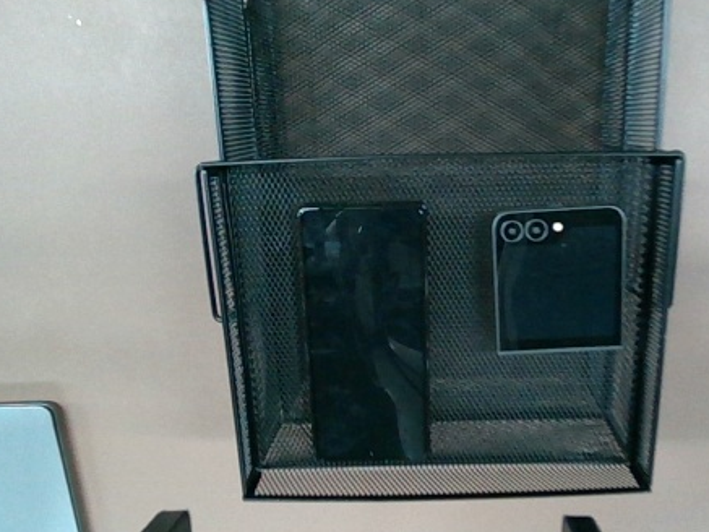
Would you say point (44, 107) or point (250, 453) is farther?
point (44, 107)

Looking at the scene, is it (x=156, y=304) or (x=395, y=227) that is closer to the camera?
(x=395, y=227)

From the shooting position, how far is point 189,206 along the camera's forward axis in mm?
500

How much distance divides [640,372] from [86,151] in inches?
16.68

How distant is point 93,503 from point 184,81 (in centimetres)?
37.3

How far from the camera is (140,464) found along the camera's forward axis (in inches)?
21.93

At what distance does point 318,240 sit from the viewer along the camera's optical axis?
0.353 m

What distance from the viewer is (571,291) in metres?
0.337

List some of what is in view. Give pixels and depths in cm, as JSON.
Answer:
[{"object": "slab", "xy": [364, 330], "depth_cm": 36.0}, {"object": "flip phone", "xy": [560, 279], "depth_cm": 33.7}, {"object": "basket", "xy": [438, 164], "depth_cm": 34.2}]

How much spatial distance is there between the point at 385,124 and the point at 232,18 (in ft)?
0.438

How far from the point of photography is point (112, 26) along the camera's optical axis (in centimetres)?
47.7

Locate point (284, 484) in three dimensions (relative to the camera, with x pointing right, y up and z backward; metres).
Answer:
(-0.042, -0.134, -0.384)

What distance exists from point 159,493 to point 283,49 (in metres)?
0.388

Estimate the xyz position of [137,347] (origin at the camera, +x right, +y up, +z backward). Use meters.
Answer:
(-0.176, -0.068, -0.532)

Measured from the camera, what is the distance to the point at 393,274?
0.351 m

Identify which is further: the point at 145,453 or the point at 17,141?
the point at 145,453

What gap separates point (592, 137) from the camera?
0.452 metres

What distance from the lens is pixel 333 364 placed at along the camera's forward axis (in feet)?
1.202
